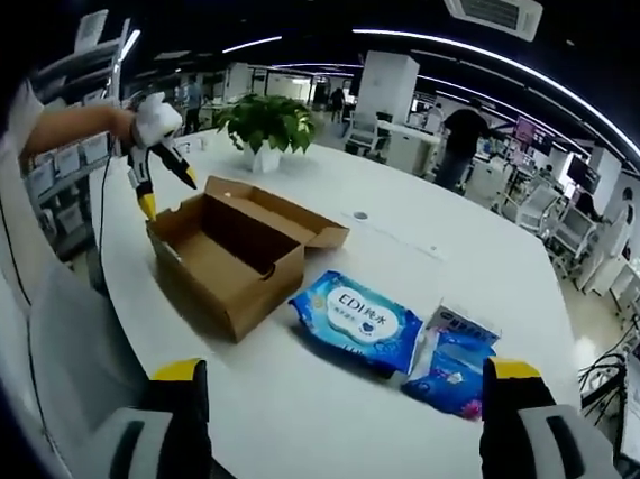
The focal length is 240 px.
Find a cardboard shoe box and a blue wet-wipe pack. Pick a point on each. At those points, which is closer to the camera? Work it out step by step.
Cardboard shoe box: at (235, 240), depth ≈ 43.4 cm
Blue wet-wipe pack: at (349, 316), depth ≈ 32.1 cm
Comparison: 32.1 < 43.4
Closer to the camera: blue wet-wipe pack
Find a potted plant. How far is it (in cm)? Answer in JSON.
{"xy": [265, 123], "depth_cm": 65.4}
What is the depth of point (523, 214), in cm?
186.3
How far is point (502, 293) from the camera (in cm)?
47.7
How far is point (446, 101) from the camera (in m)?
4.756
